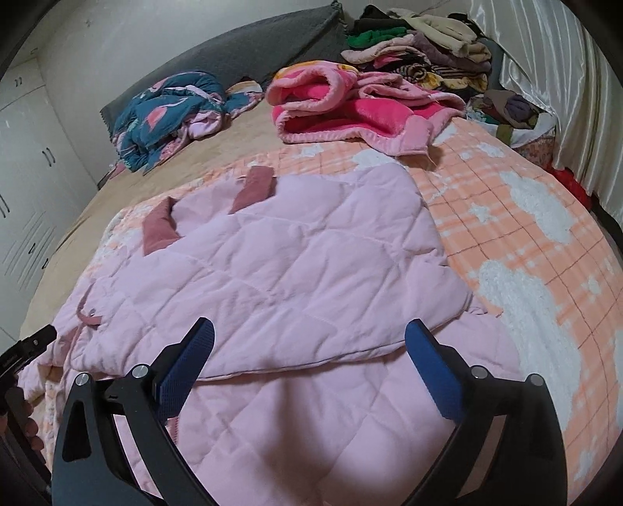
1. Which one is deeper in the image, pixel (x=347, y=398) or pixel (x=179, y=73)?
Pixel (x=179, y=73), I'd say.
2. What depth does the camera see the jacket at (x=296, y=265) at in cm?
It's roughly 18.2 cm from the lens.
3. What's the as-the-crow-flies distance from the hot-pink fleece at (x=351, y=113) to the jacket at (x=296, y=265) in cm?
It comes to 44.6 cm.
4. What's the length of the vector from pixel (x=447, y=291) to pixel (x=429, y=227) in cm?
Around 6.0 cm, point to point.
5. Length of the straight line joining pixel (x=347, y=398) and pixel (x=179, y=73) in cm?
roughly 161.4 cm
